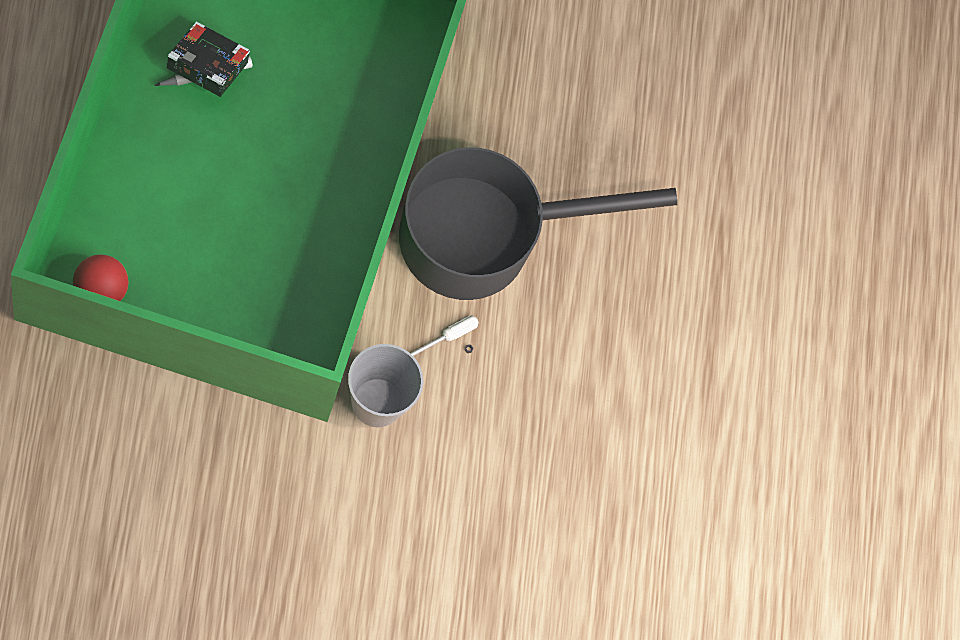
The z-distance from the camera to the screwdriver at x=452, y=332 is 3.32 metres.
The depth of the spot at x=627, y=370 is 3.35 metres.
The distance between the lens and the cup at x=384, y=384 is 3.30 metres.
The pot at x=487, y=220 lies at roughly 3.39 metres from the camera.
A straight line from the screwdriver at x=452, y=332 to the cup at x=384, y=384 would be 0.11 metres long.
